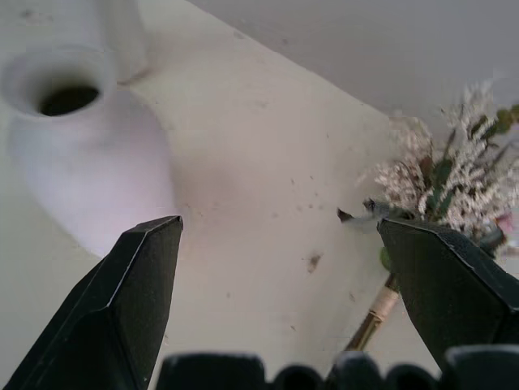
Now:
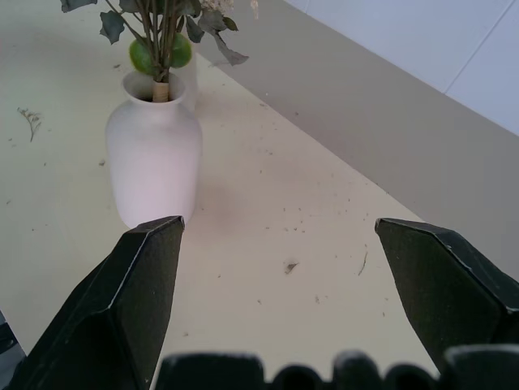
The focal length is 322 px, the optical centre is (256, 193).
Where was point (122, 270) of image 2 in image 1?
on the gripper
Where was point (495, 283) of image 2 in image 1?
on the gripper
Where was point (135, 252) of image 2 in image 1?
on the gripper
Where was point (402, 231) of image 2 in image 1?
on the gripper
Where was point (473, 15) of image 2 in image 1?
out of view
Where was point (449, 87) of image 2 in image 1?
out of view
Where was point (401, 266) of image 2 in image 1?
on the gripper
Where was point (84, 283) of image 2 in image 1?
on the gripper
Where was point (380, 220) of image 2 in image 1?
on the gripper
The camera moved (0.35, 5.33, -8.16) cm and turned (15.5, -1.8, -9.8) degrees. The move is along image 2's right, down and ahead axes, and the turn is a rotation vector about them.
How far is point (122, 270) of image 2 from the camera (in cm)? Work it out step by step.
Match in image 1: it moves with the camera, so can't triangulate
Depth ≈ 6.5 cm
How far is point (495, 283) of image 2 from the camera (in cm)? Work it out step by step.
Match in image 1: it moves with the camera, so can't triangulate
Depth ≈ 6.2 cm
